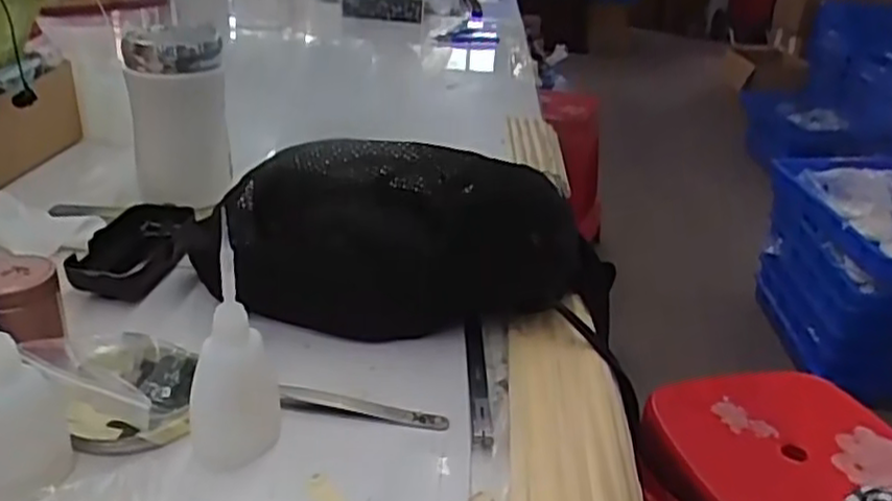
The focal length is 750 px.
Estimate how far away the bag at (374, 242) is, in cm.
49.5
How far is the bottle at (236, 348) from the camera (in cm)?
36.2
